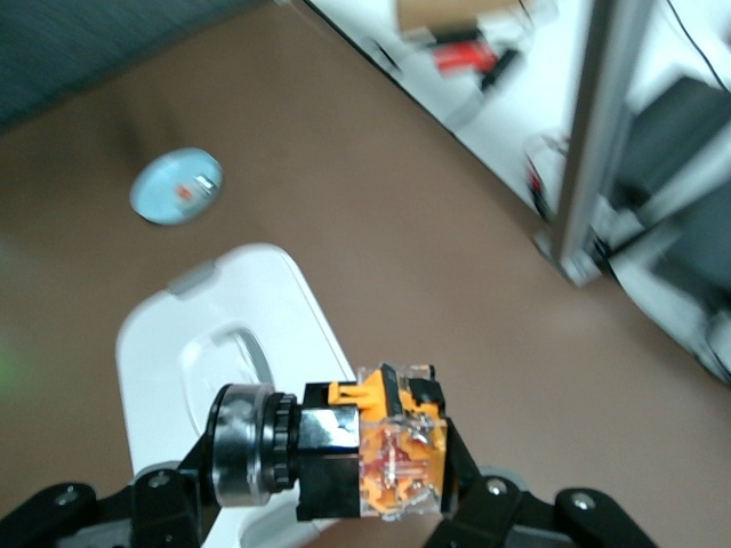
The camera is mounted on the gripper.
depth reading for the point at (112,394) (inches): 26.6
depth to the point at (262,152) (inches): 36.1
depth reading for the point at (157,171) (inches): 37.0
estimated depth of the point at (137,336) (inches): 20.8
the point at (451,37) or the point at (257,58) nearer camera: point at (451,37)
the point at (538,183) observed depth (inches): 28.0
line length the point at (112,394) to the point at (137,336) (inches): 8.6
